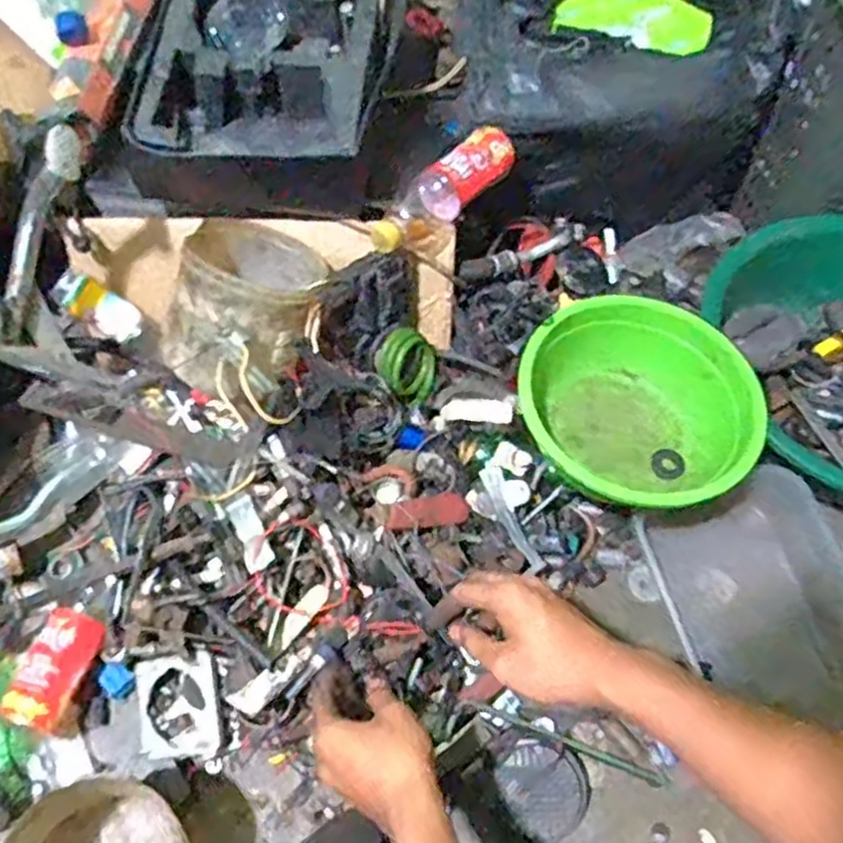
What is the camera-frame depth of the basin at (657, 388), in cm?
73.4
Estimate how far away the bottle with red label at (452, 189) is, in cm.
77.4
